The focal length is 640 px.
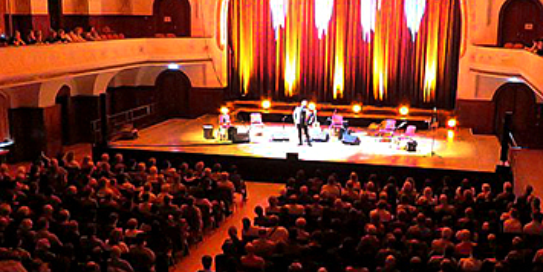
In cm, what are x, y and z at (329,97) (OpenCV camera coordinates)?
(240, -159, 2602)

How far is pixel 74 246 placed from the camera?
32.5 feet

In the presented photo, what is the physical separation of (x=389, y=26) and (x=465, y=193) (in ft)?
43.4

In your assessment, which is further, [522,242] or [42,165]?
[42,165]

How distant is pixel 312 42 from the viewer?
2572cm

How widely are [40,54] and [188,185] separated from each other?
22.3 feet

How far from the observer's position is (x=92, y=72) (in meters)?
20.9

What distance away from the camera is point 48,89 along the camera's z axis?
20778 mm

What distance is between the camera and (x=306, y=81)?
26091mm

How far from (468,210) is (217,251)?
16.4 ft

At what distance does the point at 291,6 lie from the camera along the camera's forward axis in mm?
25732

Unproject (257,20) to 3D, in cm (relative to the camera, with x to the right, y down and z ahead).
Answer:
(-53, -470, 2610)

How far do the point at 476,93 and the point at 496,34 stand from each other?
7.24 feet

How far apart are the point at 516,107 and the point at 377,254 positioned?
15.1m

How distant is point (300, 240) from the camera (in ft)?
33.3

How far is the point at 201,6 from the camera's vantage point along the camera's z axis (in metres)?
25.4

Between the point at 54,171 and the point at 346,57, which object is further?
the point at 346,57

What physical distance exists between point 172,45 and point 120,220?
13176mm

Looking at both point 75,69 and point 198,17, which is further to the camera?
point 198,17

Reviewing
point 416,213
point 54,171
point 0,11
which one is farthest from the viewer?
point 0,11

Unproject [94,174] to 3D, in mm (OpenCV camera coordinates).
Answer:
(-3995, 884, 14686)

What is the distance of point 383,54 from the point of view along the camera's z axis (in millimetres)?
24891

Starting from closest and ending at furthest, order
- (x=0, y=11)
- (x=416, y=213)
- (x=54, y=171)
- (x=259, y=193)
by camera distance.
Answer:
(x=416, y=213) → (x=54, y=171) → (x=259, y=193) → (x=0, y=11)
